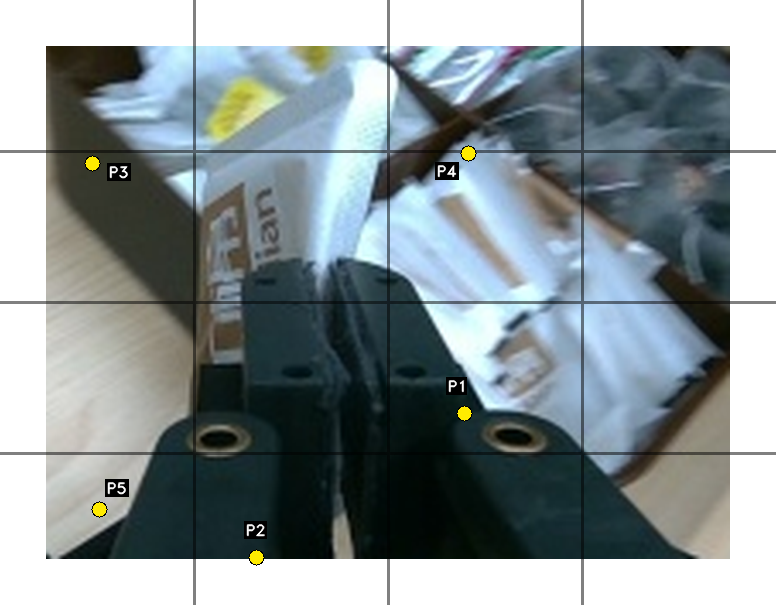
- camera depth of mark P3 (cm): 24.9
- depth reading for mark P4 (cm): 28.6
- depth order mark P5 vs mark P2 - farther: mark P5
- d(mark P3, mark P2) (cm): 22.2
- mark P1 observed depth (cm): 8.6
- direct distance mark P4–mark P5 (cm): 18.1
